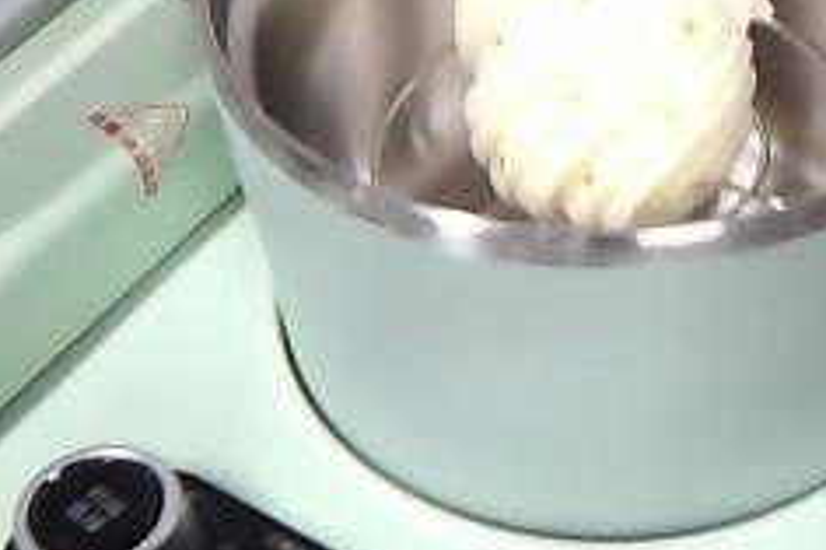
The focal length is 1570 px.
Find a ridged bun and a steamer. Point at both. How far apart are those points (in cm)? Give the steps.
Ridged bun: at (603, 43), depth ≈ 30.0 cm
Steamer: at (603, 390), depth ≈ 28.4 cm
Offset across the image ≈ 6.7 cm
Depth offset = 30.0 − 28.4 = 1.6 cm
Straight-line distance = √(offset across the image² + depth offset²) = √(6.7² + 1.6²) = 6.9 cm
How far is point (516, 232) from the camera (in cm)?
25.5
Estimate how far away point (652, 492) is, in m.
0.31
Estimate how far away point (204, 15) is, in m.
0.29
